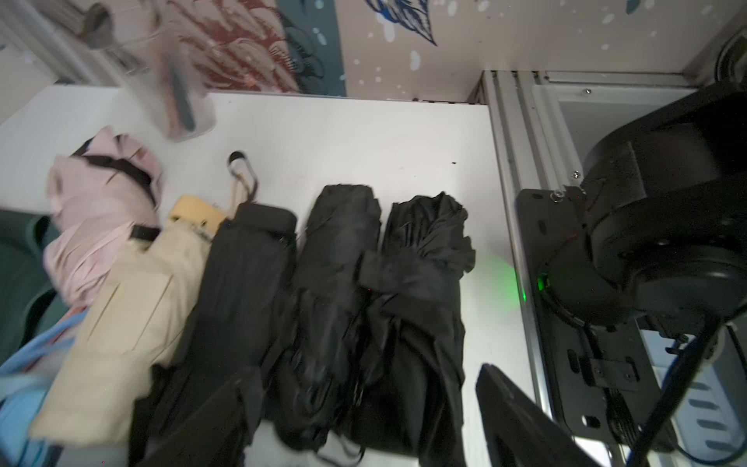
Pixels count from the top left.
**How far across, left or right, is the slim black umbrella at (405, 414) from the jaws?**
20 millimeters right

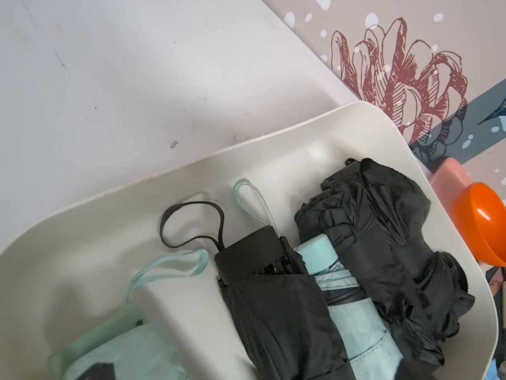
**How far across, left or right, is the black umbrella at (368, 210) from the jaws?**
101 millimeters right

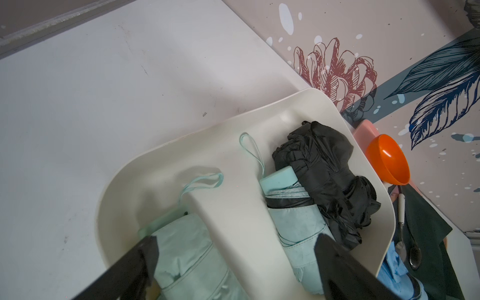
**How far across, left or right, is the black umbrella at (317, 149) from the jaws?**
128 millimeters right

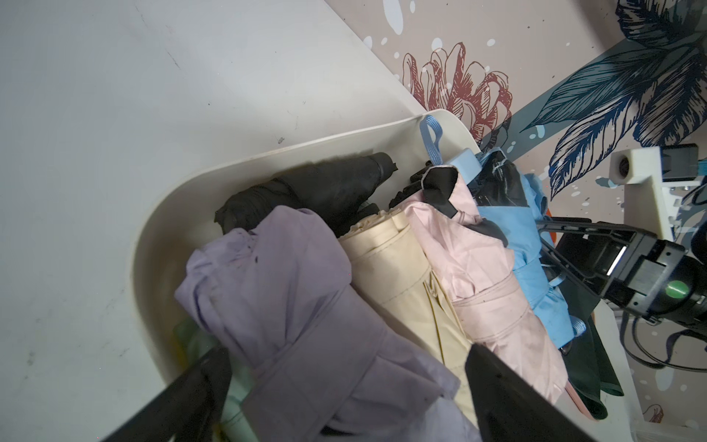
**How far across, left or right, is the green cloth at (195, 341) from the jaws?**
74 millimeters left

